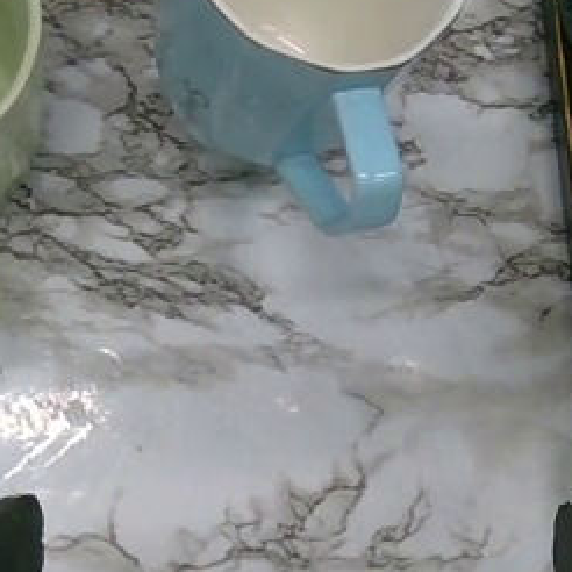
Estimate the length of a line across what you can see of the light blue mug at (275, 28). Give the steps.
Physical size ~ 8.3 cm
Edge pixels: (158, 20), (437, 39)
Size in pixels = sqrt((437 - 158)**2 + (39 - 20)**2) = 280 px
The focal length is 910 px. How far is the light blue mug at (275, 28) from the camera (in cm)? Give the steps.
Distance = focal length * physical size / size in pixels = 910 * 8.3 / 280 = 27.0 cm
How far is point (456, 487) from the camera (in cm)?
35.9
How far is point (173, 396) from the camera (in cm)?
33.0
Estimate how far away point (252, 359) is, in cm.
34.0
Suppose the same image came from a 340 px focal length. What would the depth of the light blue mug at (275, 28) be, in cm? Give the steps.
Distance = focal length * physical size / size in pixels = 340 * 8.3 / 280 = 10.1 cm
